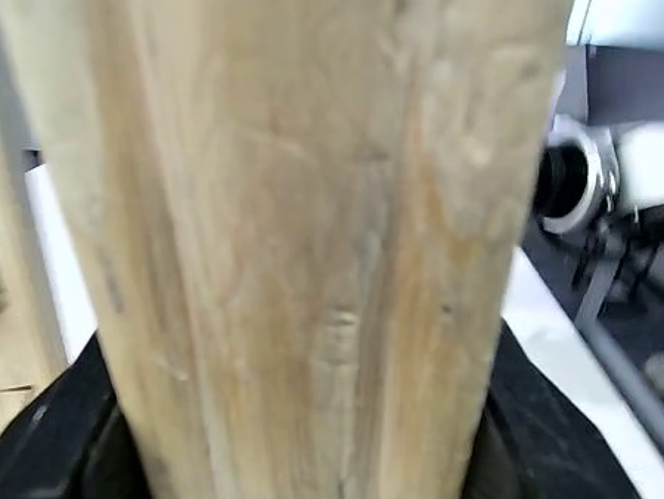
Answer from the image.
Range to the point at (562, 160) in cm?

32.4 cm or so.

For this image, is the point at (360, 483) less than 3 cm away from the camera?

no

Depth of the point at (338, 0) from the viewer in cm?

The depth is 3.9 cm.

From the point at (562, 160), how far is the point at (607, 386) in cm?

I get 16.9 cm.

